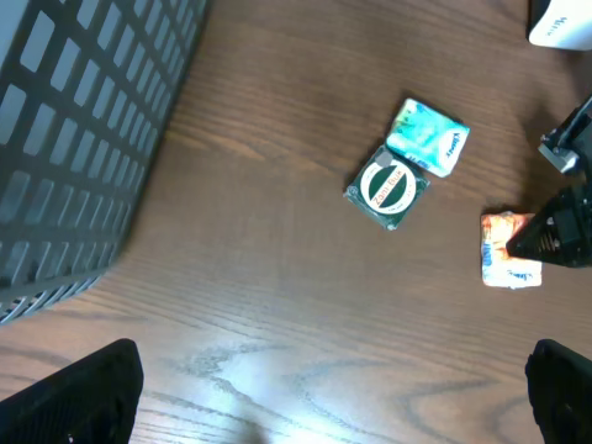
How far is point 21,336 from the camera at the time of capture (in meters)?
0.411

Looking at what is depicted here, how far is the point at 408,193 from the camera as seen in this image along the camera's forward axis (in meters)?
0.393

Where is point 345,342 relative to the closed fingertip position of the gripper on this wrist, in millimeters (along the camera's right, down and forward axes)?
(44, 90, 313)

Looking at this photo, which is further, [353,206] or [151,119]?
[353,206]

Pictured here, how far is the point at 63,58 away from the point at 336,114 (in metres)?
0.275

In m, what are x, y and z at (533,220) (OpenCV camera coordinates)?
(0.217, -0.002, 0.347)

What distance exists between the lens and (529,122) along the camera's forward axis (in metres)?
0.426

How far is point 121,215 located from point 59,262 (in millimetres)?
100

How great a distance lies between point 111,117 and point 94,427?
24.3 centimetres

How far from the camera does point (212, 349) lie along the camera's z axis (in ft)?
1.340

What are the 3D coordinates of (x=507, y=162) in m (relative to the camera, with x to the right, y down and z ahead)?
(0.234, -0.066, 0.422)

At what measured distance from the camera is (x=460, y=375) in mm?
404

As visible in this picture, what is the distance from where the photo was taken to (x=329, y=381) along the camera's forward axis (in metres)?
0.405

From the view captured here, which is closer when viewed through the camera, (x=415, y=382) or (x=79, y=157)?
(x=79, y=157)

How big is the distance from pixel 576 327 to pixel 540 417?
0.412 metres

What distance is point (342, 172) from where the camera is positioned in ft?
1.385

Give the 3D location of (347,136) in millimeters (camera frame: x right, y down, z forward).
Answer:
(55, -92, 426)

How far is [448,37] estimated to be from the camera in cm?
43.5

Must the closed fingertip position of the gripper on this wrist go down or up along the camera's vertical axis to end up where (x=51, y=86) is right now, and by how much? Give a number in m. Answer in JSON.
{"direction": "up", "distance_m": 0.099}

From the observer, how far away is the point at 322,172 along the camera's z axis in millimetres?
423

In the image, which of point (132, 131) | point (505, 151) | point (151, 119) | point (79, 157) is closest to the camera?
point (79, 157)

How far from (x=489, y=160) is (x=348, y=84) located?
0.575 feet

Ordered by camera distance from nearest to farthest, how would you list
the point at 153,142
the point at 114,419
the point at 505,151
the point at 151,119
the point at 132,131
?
the point at 114,419, the point at 132,131, the point at 151,119, the point at 153,142, the point at 505,151

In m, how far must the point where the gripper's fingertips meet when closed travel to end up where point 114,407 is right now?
0.047

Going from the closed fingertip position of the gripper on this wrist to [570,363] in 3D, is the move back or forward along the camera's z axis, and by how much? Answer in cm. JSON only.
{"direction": "back", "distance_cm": 2.0}

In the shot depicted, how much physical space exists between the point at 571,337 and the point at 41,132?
1.631 feet

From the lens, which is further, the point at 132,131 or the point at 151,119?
the point at 151,119
